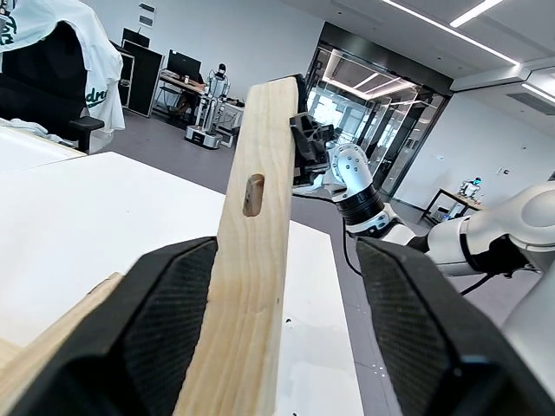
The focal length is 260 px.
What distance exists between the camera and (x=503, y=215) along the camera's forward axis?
0.324 metres

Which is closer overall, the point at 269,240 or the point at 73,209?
the point at 269,240

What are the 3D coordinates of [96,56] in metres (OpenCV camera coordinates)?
(-0.905, -0.828, 1.273)

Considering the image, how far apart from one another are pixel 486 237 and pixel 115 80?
5.733ft

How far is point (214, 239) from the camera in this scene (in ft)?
0.325

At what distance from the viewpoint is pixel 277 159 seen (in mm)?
177

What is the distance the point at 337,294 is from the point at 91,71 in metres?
1.586

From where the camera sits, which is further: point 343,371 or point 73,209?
point 73,209

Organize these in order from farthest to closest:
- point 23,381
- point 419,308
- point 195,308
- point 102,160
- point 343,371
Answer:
1. point 102,160
2. point 343,371
3. point 23,381
4. point 195,308
5. point 419,308

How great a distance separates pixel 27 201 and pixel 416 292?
60.5 centimetres

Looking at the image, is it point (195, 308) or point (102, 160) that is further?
point (102, 160)

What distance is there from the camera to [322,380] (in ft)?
1.132

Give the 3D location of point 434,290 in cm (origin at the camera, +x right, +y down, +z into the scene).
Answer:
(3.5, 1.5, 6.1)

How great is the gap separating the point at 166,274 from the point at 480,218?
0.403 metres

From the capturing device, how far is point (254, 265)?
134 mm

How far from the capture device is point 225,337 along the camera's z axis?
0.115 m

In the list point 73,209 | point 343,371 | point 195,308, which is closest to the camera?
point 195,308

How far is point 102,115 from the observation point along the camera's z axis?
4.702 ft

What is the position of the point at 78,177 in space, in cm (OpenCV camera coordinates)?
(-44.1, -10.8, 56.9)

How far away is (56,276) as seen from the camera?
1.116ft

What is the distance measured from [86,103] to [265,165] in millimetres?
1637

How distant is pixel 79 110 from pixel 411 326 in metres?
1.750

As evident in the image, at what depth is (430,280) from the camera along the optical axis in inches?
2.52
